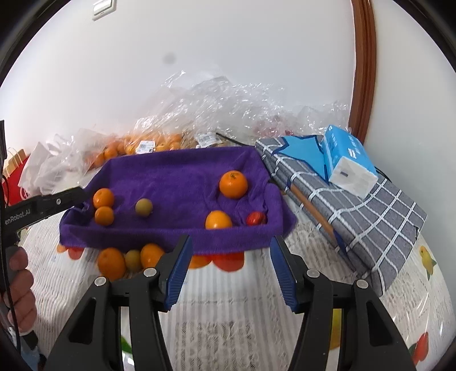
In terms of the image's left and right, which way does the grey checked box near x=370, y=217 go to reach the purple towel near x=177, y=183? left
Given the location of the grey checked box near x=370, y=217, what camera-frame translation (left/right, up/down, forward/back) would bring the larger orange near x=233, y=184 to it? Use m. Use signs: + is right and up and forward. (0.221, -0.051, -0.037)
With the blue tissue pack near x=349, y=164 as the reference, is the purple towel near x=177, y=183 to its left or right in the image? left
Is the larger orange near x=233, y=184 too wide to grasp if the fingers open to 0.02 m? yes
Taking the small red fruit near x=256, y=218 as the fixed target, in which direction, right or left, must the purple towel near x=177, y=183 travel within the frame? right
